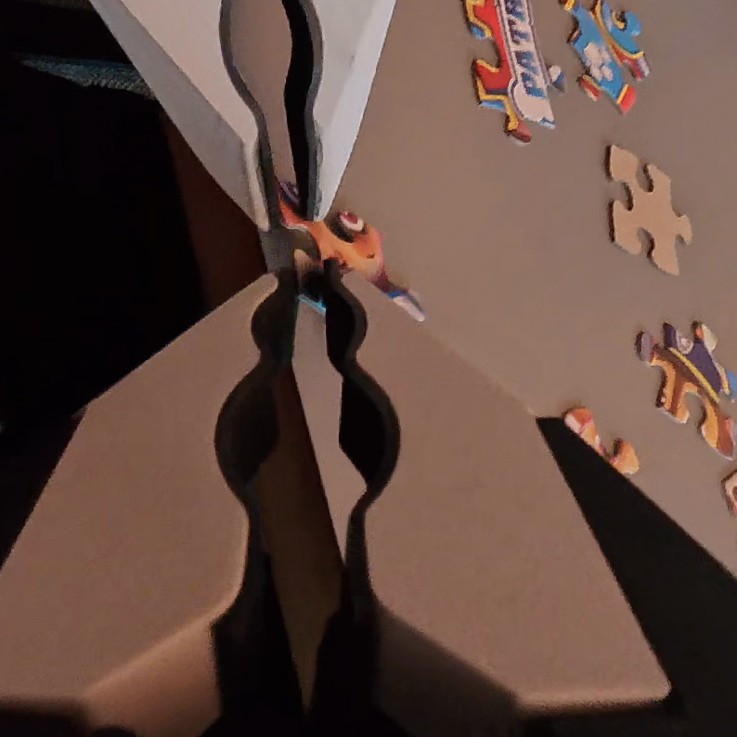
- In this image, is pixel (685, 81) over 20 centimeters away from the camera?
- yes
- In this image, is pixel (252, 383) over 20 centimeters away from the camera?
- no
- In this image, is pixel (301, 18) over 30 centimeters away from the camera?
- no
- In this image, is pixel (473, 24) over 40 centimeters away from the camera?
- no
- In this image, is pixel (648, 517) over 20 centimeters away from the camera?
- no
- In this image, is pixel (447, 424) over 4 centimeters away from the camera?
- yes
